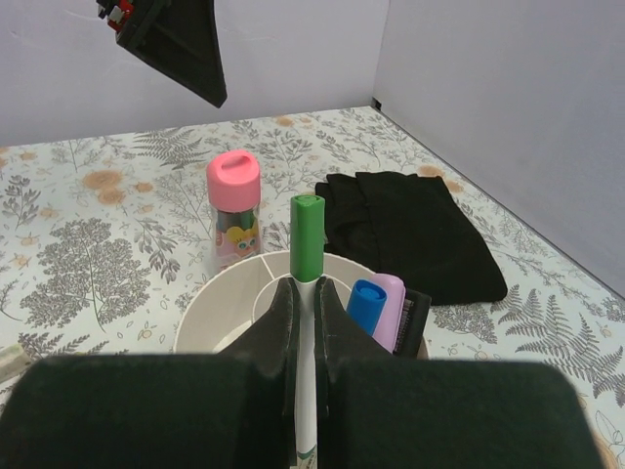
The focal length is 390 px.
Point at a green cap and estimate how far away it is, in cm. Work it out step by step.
Pixel: (307, 207)
Edge pixels: (306, 282), (308, 196)
Apparent size = sqrt((308 - 306)**2 + (282 - 196)**2) = 86 px
Real size ~ 3.1 cm
Depth = focal length * real size / apparent size = 390 * 3.1 / 86 = 14.1 cm
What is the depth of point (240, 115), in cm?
68.0
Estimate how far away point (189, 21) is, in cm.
25.5
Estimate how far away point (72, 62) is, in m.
0.524
